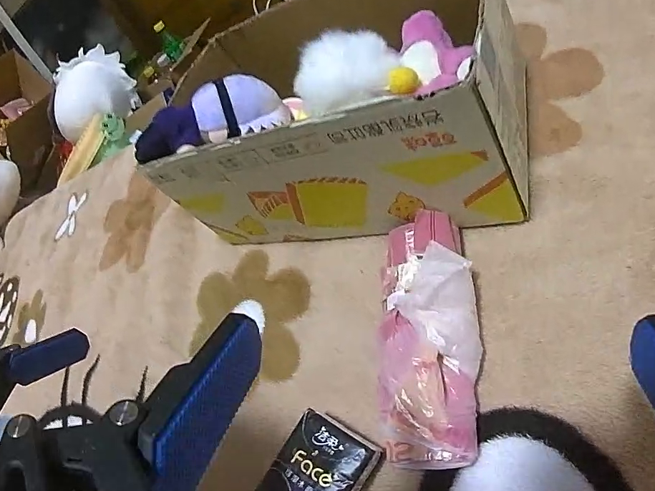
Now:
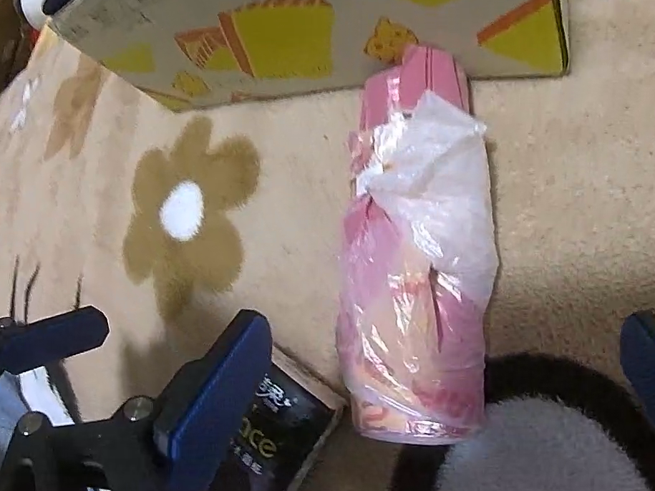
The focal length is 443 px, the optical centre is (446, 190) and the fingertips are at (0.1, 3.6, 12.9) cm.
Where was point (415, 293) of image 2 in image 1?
[429, 368]
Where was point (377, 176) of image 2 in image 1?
[401, 297]
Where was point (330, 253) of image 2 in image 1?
[369, 350]
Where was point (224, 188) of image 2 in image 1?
[282, 305]
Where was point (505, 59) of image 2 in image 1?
[483, 215]
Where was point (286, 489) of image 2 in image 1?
out of view
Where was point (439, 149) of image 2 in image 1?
[441, 278]
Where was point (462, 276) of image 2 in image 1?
[458, 358]
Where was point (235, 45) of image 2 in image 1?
[295, 204]
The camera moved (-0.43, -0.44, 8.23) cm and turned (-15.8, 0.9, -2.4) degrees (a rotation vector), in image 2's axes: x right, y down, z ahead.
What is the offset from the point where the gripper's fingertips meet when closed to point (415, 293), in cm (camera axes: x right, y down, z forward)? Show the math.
In image 1: (429, 368)
Lens distortion: too large to triangulate
Estimated depth ≈ 12.9 cm
Right of the camera = (x − centre x) × depth ÷ focal length = (415 − 446) × 12.9 ÷ 443 = -0.9 cm
Down from the camera = (y − centre y) × depth ÷ focal length = (293 − 190) × 12.9 ÷ 443 = 3.0 cm
Offset = (right, down, depth) − fingertips = (-0.9, 3.0, 12.9) − (0.1, 3.6, 12.9) = (-1.0, -0.6, 0.0) cm
Between the fingers? yes
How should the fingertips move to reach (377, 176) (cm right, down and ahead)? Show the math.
In image 1: (401, 297)
Lens distortion: small
Corrected for the turn = (401, 297) rotated by (15.8, -0.9, 2.4) degrees = (393, 171)
Parallax in x = 393 − 377 = 16 px
Pixels from centre = 393 − 446 = -53 px
Depth = (focal length × move right − pixels from centre × move ahead) ÷ parallax = (443 × (-0.43) − (-53) × 8.23) ÷ 16 = (-190.49 − (-436.19)) ÷ 16 = 245.7 ÷ 16 = 15.4 cm
Right of the camera = (x − centre x) × depth ÷ focal length = (377 − 446) × 15.4 ÷ 443 = -2.4 cm
Down from the camera = (y − centre y) × depth ÷ focal length = (176 − 190) × 15.4 ÷ 443 = -0.5 cm
Offset = (right, down, depth) − fingertips = (-2.4, -0.5, 15.4) − (0.1, 3.6, 12.9) = (-2.5, -4.1, 2.5) cm
Between the fingers? no
